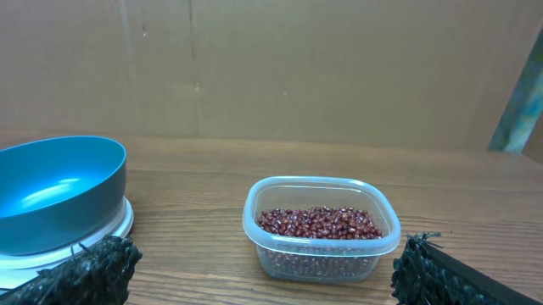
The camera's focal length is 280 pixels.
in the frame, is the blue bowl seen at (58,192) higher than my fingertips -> yes
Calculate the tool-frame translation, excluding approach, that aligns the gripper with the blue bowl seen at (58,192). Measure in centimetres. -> 27.7 to the left, then 12.6 down
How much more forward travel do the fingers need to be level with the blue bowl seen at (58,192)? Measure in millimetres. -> 227
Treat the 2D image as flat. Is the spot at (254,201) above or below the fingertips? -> above
